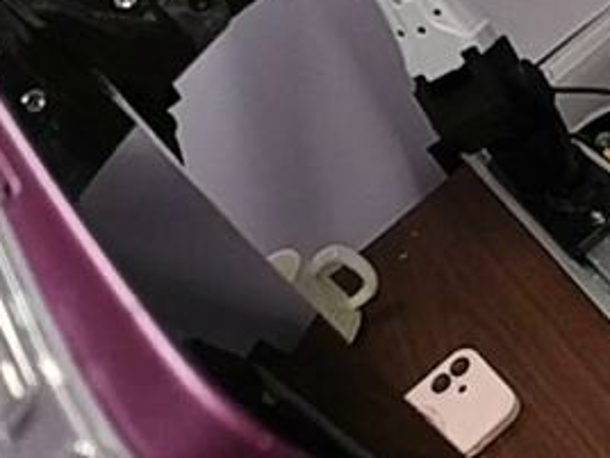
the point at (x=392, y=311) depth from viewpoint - 67.9 cm
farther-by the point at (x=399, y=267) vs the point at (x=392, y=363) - 10.1 cm
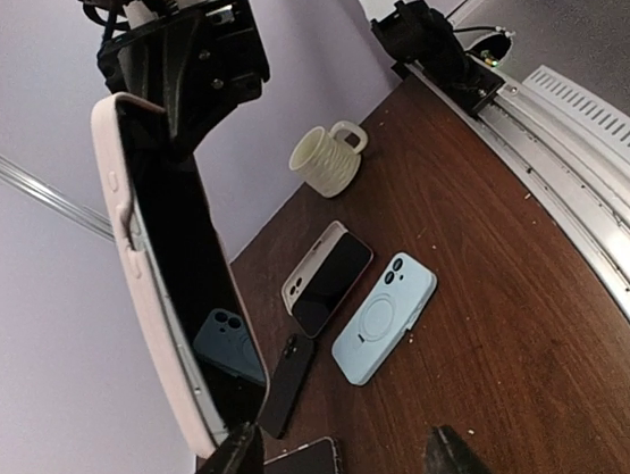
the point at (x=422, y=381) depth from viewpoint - 33.7 cm
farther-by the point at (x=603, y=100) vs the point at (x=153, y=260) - 17.7 cm
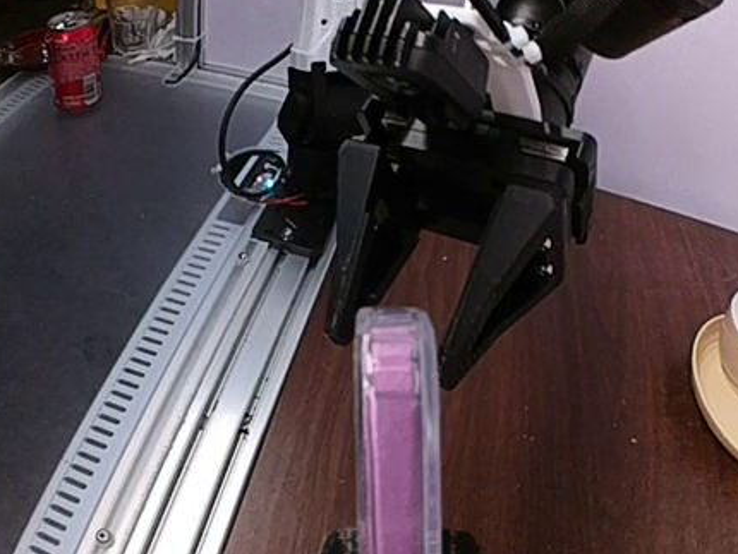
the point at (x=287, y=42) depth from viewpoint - 72.3 cm
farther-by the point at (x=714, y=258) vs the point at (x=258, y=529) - 28.1 cm
